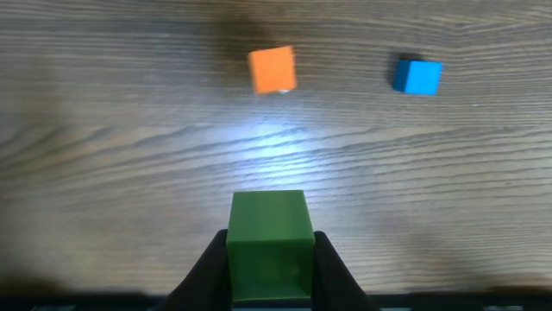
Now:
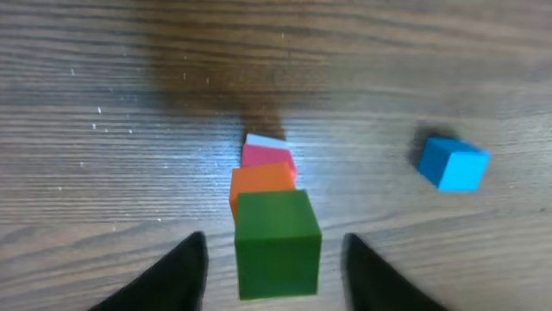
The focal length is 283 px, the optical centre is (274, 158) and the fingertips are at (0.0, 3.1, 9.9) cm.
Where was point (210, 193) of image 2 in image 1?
[236, 103]
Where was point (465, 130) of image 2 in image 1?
[427, 54]
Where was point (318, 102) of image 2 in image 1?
[315, 31]
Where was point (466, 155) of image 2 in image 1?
[423, 63]
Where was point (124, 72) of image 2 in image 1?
[183, 8]
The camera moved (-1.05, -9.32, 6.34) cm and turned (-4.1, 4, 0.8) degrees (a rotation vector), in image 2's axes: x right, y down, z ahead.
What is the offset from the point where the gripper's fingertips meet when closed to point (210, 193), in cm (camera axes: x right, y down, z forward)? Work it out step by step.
Same point in image 1: (236, 103)
Lens distortion: small
With the camera's turn undone = (236, 103) rotated by (4.1, -4, -0.8) degrees = (214, 82)
Shift in y = 82 - 193 = -111 px
Pixels from centre = 82 - 158 = -76 px
Depth = (focal length × move down - pixels from centre × move ahead) / shift = (283 × (-9.32) - (-76) × 6.34) / (-111) = (-2637.56 - (-481.84)) / (-111) = -2155.72 / (-111) = 19.4 cm
Right of the camera = (x - centre x) × depth / focal length = (210 - 274) × 19.4 / 283 = -4.4 cm
Down from the camera = (y - centre y) × depth / focal length = (193 - 158) × 19.4 / 283 = 2.4 cm
Offset = (right, down, depth) - fingertips = (-4.4, 2.4, 19.4) - (0.0, 3.1, 9.9) = (-4.4, -0.7, 9.5) cm
Would the fingertips close on that exact spot? no
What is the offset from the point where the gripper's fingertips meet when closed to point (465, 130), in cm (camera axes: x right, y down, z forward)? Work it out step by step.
Same point in image 1: (427, 54)
Lens distortion: small
With the camera's turn undone = (427, 54) rotated by (4.1, -4, -0.8) degrees = (405, 32)
Shift in y = 32 - 130 = -98 px
Pixels from centre = 32 - 158 = -126 px
Depth = (focal length × move down - pixels from centre × move ahead) / shift = (283 × (-9.32) - (-126) × 6.34) / (-98) = (-2637.56 - (-798.84)) / (-98) = -1838.72 / (-98) = 18.8 cm
Right of the camera = (x - centre x) × depth / focal length = (465 - 274) × 18.8 / 283 = 12.7 cm
Down from the camera = (y - centre y) × depth / focal length = (130 - 158) × 18.8 / 283 = -1.9 cm
Offset = (right, down, depth) - fingertips = (12.7, -1.9, 18.8) - (0.0, 3.1, 9.9) = (12.7, -5.0, 8.9) cm
Would the fingertips close on that exact spot? no
